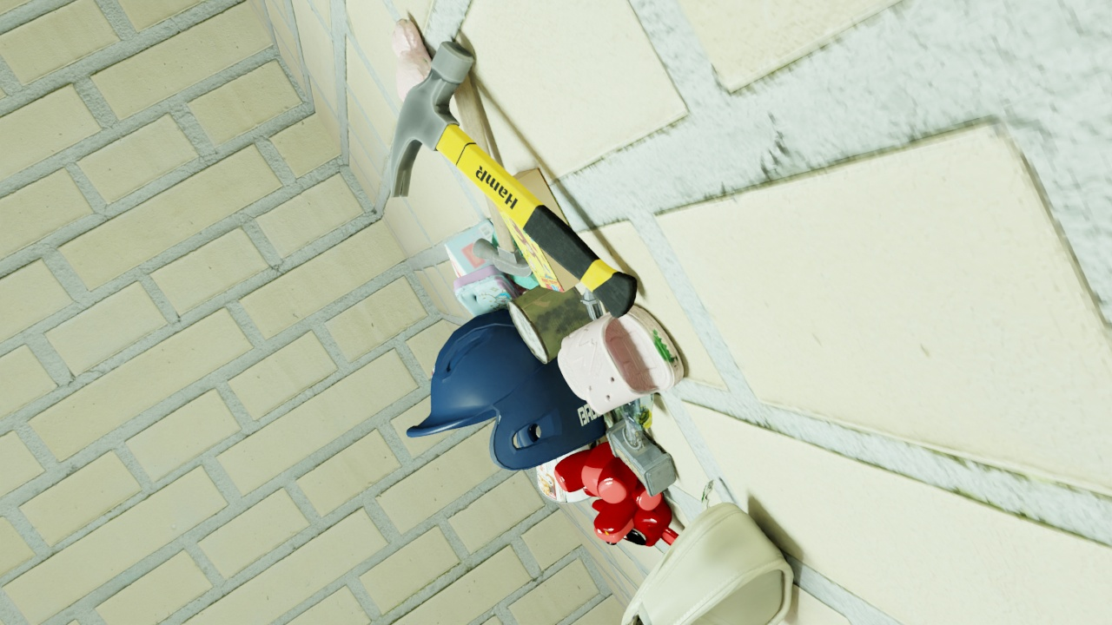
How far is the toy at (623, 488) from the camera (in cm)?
119.0
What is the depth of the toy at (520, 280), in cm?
108.9
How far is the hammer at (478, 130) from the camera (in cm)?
94.2
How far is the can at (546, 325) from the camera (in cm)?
98.9
